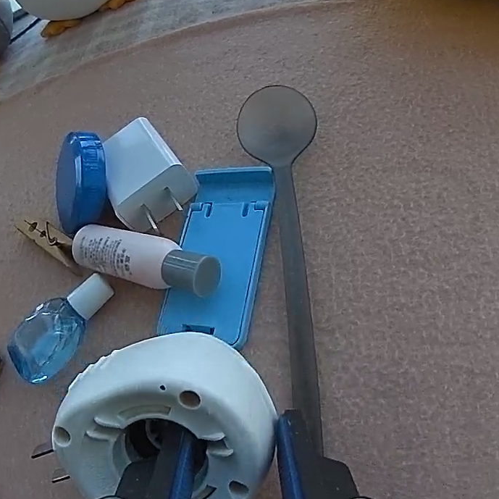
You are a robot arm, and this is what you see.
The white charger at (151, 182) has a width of 3 cm.
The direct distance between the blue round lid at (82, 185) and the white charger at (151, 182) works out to 3 cm.
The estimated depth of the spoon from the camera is 19 cm.
